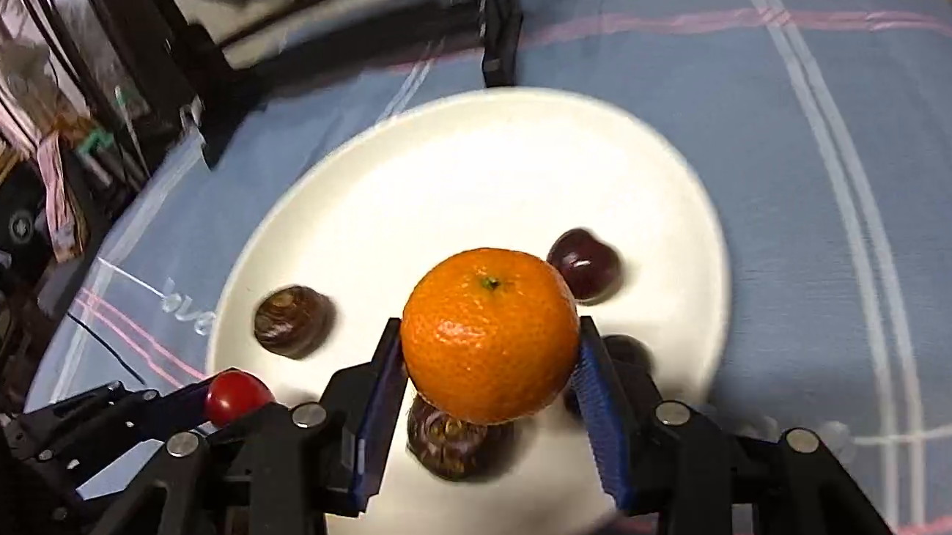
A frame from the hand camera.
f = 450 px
Query: Would 'it's to the right of the large orange @ (489, 323)' be a correct hint for locating the red tomato @ (236, 393) in this photo?
Result: No
Query: If the camera's view of one object were obstructed by the other after lining them up, which would be getting obstructed, the red tomato @ (236, 393) or the large orange @ (489, 323)?
Result: The red tomato
Query: Suppose the large orange @ (489, 323) were placed in the red tomato @ (236, 393)'s spot. Would it appear larger in the camera image than it does now?
Result: No
Query: From the camera's view, which way should the red tomato @ (236, 393) not be slid if it is meant to get closer to the large orange @ (489, 323) sideways: right or left?
Result: Left
